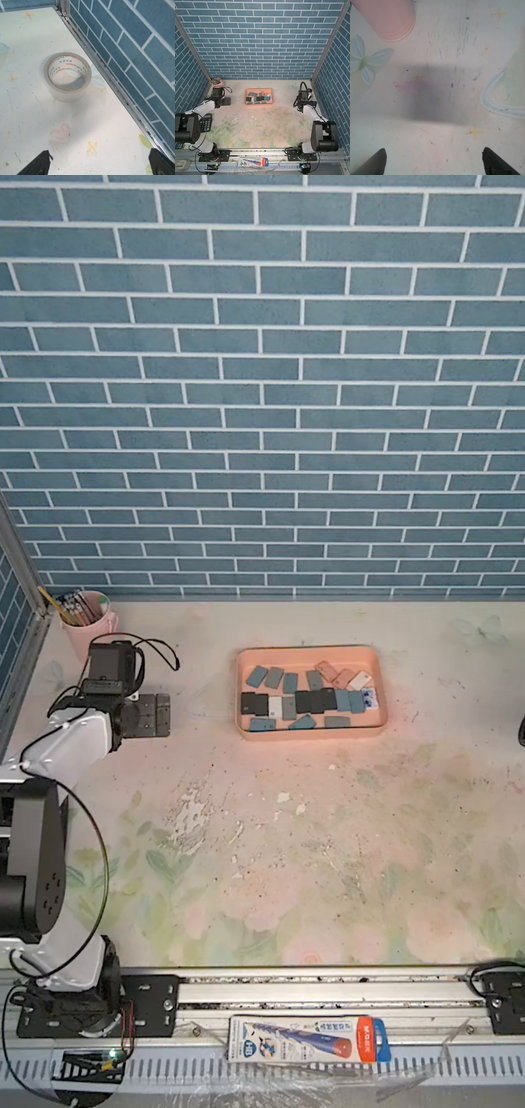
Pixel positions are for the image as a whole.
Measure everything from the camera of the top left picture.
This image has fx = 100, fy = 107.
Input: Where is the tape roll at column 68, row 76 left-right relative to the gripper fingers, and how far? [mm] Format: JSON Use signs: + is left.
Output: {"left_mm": 73}
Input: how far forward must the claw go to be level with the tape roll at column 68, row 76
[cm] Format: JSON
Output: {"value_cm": 18.7}
